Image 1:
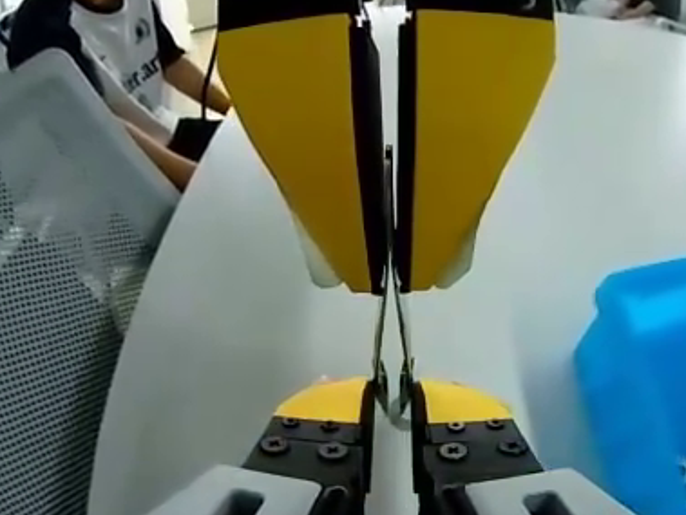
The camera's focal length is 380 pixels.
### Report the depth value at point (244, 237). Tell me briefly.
Roughly 0.237 m.

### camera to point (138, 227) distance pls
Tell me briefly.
Roughly 0.246 m.

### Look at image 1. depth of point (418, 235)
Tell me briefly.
0.060 m, roughly.

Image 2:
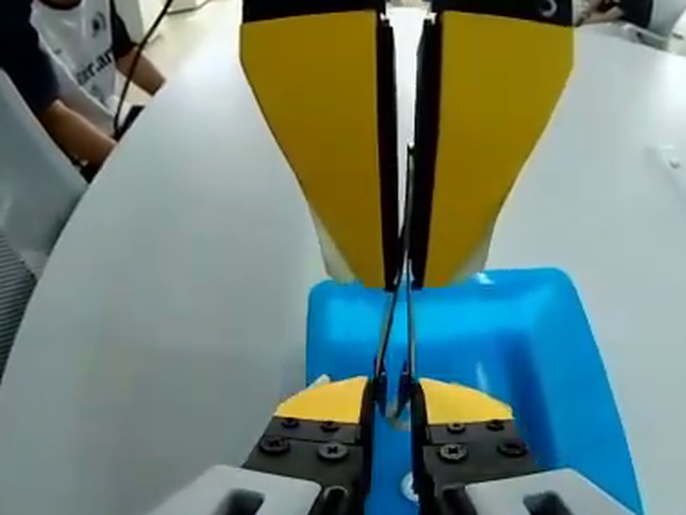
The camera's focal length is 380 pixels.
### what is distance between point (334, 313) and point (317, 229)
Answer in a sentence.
I get 0.102 m.

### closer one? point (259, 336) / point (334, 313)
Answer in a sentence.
Point (334, 313) sits closer.

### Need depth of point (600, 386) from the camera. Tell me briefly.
Roughly 0.125 m.

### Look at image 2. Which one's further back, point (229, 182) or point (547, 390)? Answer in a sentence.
Point (229, 182) sits farther back.

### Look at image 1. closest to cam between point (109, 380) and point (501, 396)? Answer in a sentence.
Point (501, 396) is nearer the lens.

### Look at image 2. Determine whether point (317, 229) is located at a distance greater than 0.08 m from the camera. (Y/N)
N

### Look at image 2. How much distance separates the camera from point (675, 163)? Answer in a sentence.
I'd estimate 0.289 m.

